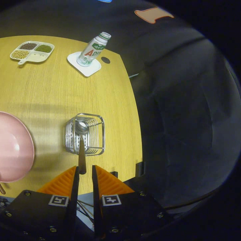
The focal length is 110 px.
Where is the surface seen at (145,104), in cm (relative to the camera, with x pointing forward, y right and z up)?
(78.7, 18.7, 12.8)

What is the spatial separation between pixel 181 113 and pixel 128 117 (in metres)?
0.373

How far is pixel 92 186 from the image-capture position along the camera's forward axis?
286mm

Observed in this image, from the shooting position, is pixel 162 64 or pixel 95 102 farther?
pixel 162 64

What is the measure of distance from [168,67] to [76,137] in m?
0.740

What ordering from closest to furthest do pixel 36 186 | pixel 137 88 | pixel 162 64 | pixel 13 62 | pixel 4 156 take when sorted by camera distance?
pixel 4 156, pixel 36 186, pixel 13 62, pixel 162 64, pixel 137 88

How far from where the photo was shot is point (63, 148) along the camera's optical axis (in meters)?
0.260

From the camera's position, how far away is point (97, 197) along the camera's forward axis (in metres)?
0.071

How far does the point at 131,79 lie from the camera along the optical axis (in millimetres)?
847

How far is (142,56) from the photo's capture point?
2.149 feet

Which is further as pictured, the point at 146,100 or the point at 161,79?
the point at 146,100

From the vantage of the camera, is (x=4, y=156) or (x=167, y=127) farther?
(x=167, y=127)

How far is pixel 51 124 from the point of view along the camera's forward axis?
0.835 feet

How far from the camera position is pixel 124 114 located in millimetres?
471

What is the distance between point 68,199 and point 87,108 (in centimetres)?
33.0

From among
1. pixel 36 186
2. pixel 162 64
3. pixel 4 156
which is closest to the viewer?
pixel 4 156

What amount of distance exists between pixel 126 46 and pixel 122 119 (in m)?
0.565

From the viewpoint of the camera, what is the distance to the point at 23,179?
15.3 cm

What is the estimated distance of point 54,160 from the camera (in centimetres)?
23.3

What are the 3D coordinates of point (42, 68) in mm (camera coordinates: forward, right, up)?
(271, -250, 218)

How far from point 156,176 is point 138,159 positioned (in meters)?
0.426

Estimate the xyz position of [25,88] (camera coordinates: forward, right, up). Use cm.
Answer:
(22.1, -26.6, 11.7)

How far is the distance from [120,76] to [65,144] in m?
0.465
